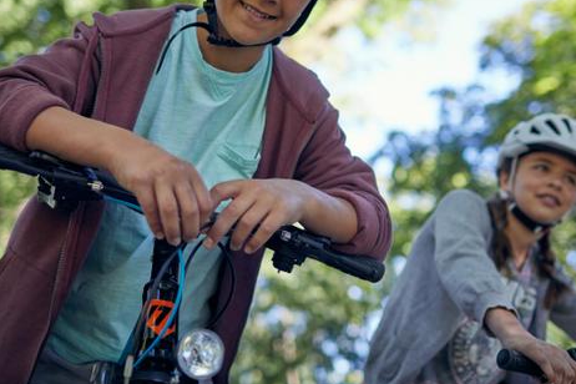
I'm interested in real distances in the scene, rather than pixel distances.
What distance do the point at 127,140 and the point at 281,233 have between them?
1.61 ft

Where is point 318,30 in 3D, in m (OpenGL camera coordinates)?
(0.49, 2.58, -12.37)

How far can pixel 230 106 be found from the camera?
9.14 ft

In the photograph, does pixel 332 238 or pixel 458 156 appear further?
pixel 458 156

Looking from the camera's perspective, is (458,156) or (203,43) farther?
(458,156)

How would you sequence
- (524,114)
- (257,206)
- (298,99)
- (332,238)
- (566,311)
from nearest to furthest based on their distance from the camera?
(257,206)
(332,238)
(298,99)
(566,311)
(524,114)

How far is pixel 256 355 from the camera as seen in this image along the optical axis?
28923 mm

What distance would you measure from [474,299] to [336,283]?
23330mm

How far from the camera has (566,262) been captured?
12.7 meters

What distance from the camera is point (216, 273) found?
2669 mm

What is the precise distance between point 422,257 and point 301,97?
1.68 meters

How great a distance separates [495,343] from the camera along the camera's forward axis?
159 inches

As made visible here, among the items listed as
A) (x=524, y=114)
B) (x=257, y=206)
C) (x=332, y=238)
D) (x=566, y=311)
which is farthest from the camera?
(x=524, y=114)

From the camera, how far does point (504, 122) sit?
1301cm

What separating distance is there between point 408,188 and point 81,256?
40.0 feet

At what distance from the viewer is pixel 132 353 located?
2.03m

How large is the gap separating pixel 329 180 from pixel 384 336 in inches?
64.6

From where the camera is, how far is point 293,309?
27.8 m

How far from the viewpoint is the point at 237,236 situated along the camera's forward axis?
2020 mm

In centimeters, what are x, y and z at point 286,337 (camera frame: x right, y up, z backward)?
(-6, -533, -2907)

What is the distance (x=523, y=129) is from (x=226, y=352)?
8.75 feet

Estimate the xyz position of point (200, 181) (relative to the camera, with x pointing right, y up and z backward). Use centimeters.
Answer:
(-21, 3, -189)

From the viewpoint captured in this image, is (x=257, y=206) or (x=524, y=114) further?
(x=524, y=114)
